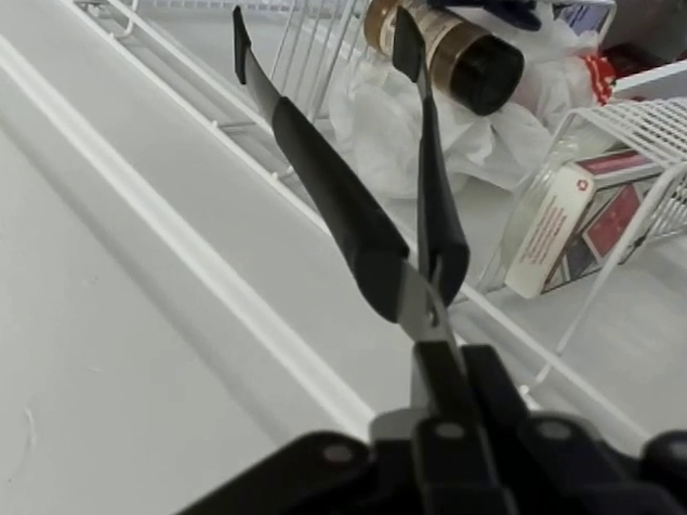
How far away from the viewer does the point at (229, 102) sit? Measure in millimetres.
555 millimetres.
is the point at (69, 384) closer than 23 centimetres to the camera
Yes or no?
No.
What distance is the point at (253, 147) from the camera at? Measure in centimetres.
51.0 centimetres.
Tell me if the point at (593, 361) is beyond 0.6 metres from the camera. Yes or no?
No.
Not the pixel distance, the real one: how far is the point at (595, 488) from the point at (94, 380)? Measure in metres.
0.247 metres.
